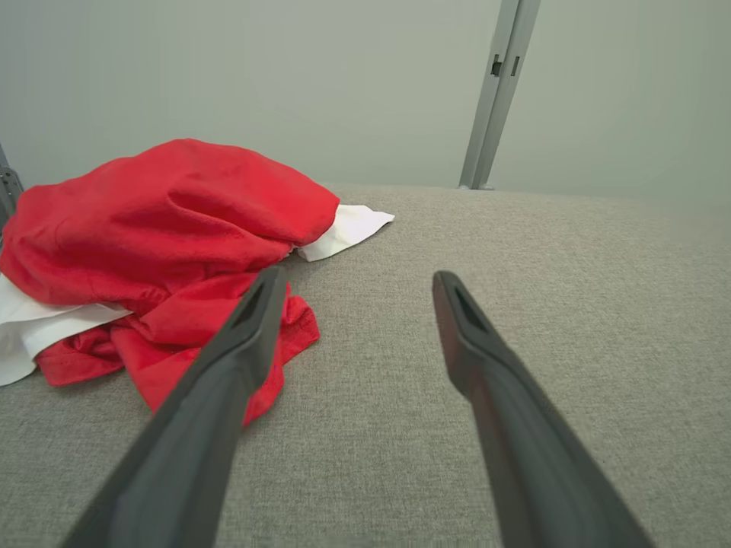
From the camera's point of view, is the spot at <559, 178> or the spot at <642, 250> farther away?
That would be the spot at <559, 178>.

Which sits further from the lens, the spot at <410, 408> or the spot at <113, 51>?
The spot at <113, 51> sits farther back.

In this picture, how far from the camera is the spot at <396, 418>? No need to be exact.
It's 208 millimeters away.

Compute the depth of the spot at <212, 54> in camera coordinates. No need to be exact.
I'd say 613 millimeters.

